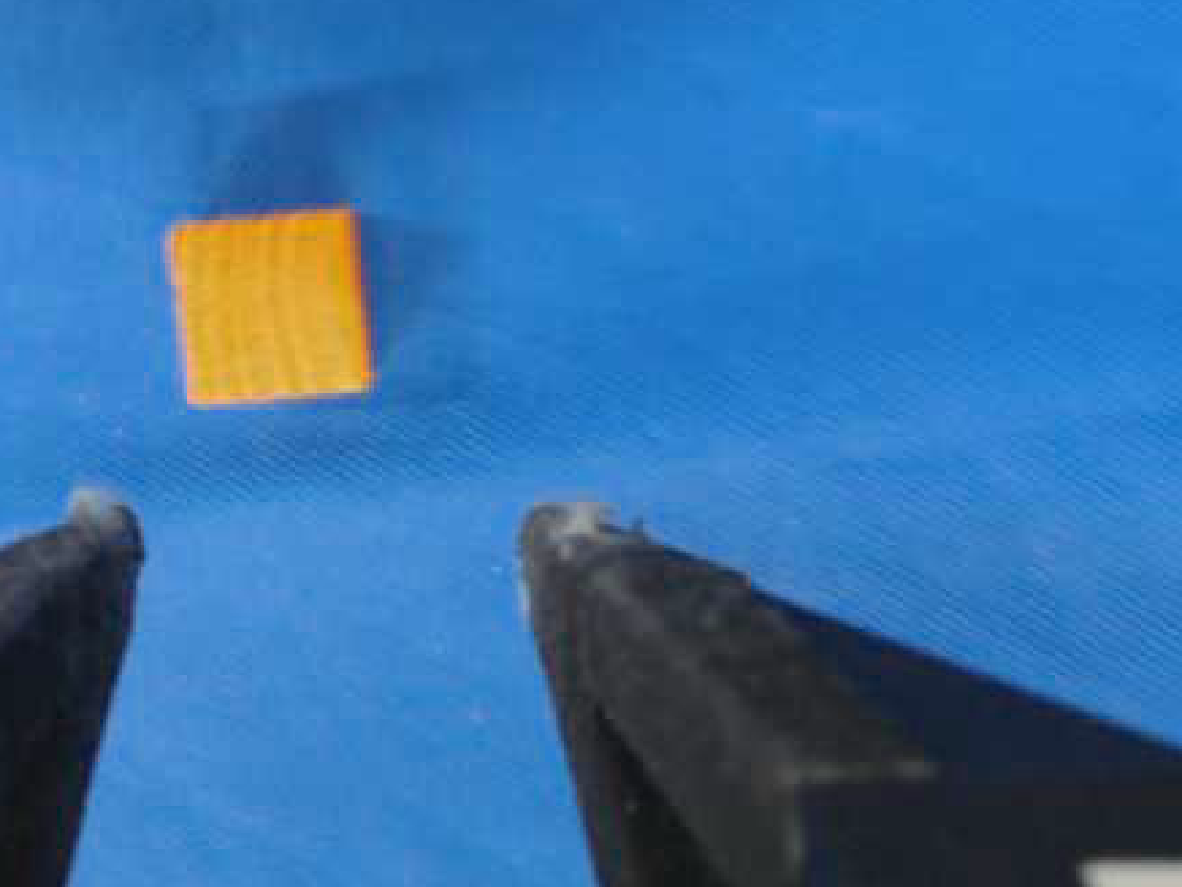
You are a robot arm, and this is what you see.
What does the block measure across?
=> about 2.5 centimeters
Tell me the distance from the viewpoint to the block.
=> about 23.8 centimeters
